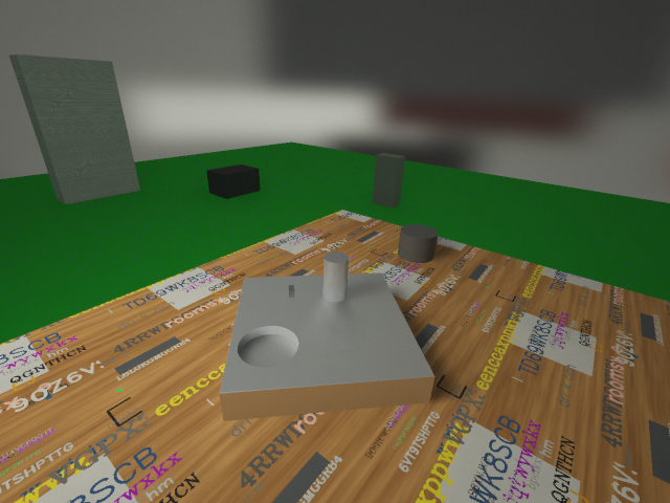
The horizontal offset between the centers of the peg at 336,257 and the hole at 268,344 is 3.7 inches.
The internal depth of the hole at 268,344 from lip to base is 0.4 inches.
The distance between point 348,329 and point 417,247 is 8.5 inches.
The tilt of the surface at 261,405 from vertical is 0°.
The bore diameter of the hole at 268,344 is 2.0 inches.
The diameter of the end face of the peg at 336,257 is 1.0 inches.
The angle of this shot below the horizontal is 26°.
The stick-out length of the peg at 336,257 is 1.7 inches.
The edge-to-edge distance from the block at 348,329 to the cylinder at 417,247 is 4.0 inches.
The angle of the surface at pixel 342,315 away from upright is 90°.
